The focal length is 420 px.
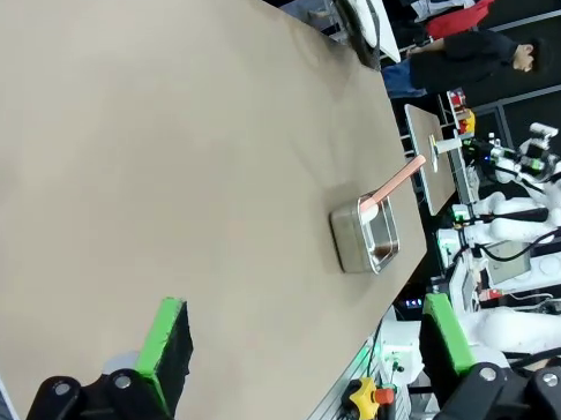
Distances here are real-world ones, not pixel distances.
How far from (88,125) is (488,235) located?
210.4 centimetres

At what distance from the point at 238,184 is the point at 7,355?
0.313 meters

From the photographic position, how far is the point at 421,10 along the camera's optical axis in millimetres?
2733

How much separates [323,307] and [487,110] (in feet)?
15.118

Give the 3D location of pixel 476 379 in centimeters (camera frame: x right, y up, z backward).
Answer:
(5.1, -4.6, -9.7)

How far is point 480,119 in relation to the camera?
4.405m

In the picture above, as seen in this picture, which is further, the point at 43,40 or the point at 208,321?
the point at 208,321

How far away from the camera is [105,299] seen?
0.296m

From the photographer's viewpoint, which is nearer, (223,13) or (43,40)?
(43,40)

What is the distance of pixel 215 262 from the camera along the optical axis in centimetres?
41.4

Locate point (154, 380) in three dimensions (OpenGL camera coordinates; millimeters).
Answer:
(-35, -47, -106)

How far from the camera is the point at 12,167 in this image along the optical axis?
0.248 metres

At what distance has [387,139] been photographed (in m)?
1.077

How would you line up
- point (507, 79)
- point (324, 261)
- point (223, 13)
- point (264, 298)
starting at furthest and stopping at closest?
point (507, 79)
point (324, 261)
point (223, 13)
point (264, 298)

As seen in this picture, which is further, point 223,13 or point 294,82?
point 294,82

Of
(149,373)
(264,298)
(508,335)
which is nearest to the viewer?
(149,373)

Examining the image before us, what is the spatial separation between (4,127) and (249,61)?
37.1cm

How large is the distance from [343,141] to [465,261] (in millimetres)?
2049

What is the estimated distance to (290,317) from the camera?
0.507 meters

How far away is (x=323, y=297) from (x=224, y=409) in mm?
256

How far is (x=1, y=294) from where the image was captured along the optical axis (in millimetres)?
224

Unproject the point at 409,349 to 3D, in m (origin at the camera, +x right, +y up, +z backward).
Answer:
(0.348, -0.384, -1.070)

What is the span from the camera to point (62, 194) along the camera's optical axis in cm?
28.1
